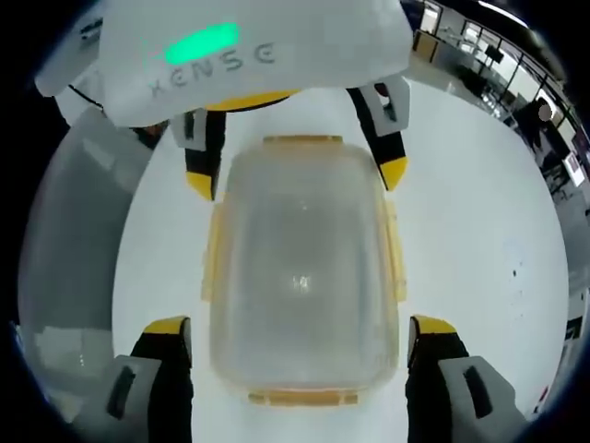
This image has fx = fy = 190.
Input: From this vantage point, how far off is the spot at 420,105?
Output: 0.282m
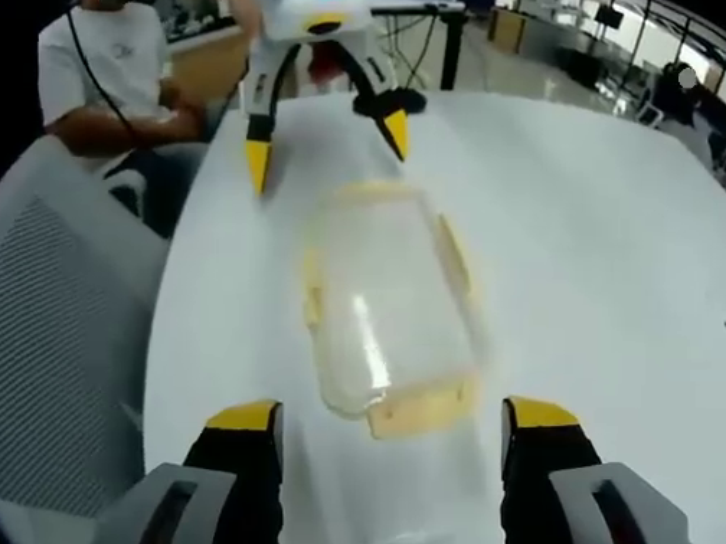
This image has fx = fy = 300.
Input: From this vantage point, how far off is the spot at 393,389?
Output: 0.172m
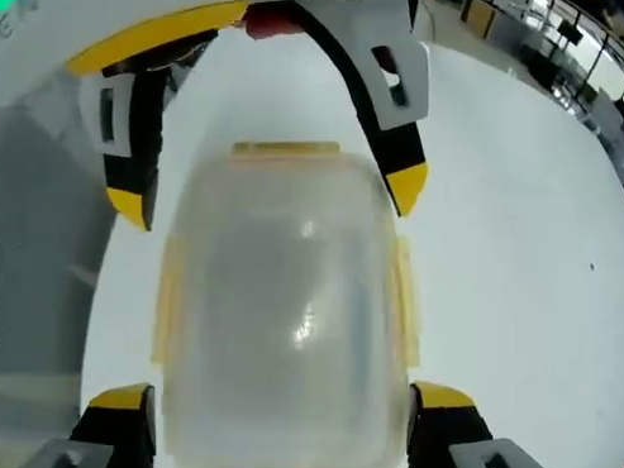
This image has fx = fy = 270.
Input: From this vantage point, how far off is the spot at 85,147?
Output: 0.191m
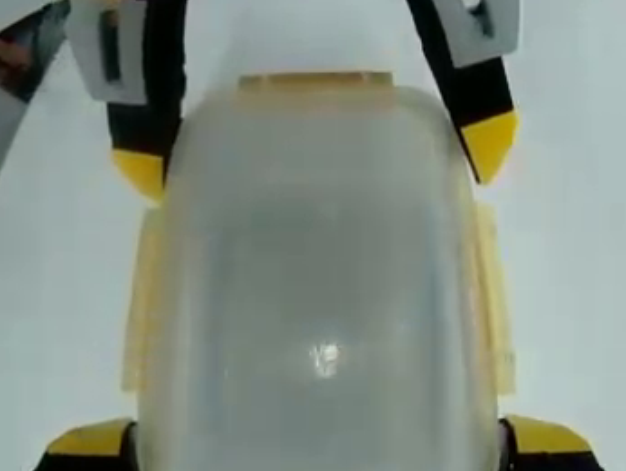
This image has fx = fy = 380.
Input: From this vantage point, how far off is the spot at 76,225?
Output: 0.204m
